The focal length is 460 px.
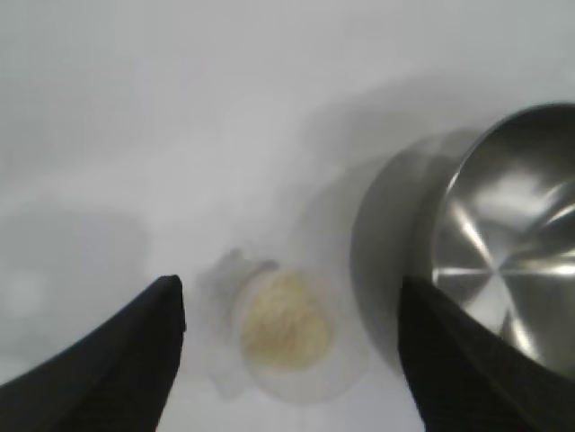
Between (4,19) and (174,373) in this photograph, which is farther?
(4,19)

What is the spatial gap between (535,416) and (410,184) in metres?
0.290

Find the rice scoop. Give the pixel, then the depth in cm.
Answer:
(283,328), 28.8 cm

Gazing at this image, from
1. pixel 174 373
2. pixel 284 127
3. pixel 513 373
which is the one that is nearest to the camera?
pixel 513 373

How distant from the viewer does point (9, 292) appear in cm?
26.8

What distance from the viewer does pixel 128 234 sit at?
0.946ft

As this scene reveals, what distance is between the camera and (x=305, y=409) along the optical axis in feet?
1.000

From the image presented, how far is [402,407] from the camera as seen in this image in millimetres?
323

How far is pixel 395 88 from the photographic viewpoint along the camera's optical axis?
1.166 ft

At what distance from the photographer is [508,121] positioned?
269 mm

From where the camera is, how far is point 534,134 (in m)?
0.303

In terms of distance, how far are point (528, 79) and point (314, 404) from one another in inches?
12.11

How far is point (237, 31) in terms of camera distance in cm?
32.8

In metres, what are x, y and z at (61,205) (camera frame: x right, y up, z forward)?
(-0.139, -0.001, 0.281)

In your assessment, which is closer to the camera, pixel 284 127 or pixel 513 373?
pixel 513 373

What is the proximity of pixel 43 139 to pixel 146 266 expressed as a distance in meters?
0.099

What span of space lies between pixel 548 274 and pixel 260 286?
223 mm

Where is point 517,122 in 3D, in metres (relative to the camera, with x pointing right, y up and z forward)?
(0.134, 0.048, 0.280)
